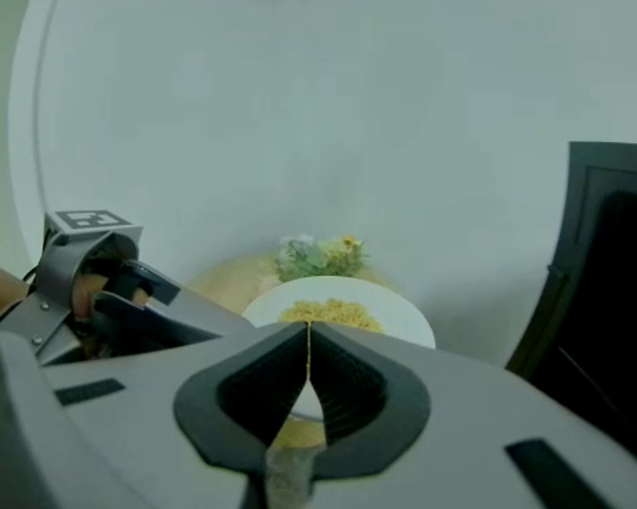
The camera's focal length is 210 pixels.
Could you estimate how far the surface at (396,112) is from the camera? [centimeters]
53.7 centimeters
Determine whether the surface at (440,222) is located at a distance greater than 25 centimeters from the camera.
Yep
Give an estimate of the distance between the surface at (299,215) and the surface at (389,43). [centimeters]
75.0 centimeters
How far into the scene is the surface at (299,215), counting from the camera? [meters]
0.918 meters
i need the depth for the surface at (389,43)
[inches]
17.5 inches
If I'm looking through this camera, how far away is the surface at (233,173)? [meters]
0.704 meters
